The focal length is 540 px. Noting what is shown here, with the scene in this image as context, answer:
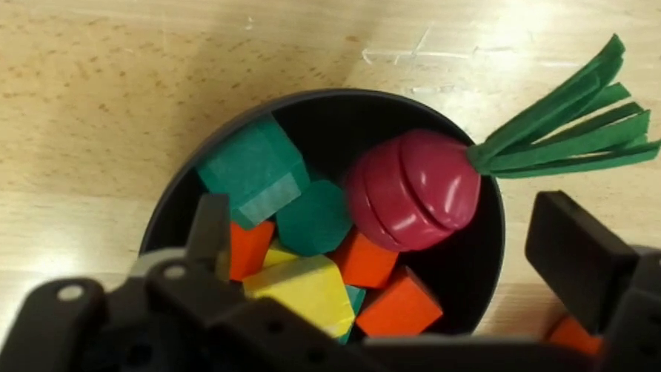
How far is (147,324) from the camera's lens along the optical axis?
4.24 inches

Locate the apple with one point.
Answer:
[573, 335]

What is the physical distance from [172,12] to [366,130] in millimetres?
105

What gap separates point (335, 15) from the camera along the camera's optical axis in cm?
26.7

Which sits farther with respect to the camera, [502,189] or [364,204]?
[502,189]

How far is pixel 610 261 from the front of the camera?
0.426 feet

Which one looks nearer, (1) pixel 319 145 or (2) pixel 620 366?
(2) pixel 620 366

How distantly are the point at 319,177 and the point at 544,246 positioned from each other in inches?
4.88

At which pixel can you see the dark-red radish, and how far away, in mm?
(414, 187), 224 mm

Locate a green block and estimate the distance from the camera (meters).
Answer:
(253, 164), 0.210 meters

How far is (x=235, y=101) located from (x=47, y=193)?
0.101 meters

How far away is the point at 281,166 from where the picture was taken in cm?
21.1

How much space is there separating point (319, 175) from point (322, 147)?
0.015 m

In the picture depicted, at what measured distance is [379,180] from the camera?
230 mm

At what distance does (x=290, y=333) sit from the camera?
8.6cm

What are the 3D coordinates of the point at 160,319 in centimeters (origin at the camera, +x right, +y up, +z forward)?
(-3.5, -2.7, 10.8)

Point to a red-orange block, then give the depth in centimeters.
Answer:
(399, 306), 28.0 centimeters

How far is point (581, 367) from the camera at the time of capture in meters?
0.085

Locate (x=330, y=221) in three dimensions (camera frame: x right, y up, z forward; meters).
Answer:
(0.000, -0.017, 0.260)

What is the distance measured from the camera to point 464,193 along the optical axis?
228 mm

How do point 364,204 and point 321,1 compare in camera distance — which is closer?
point 364,204

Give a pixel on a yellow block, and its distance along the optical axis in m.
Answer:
(302, 291), 0.237 m
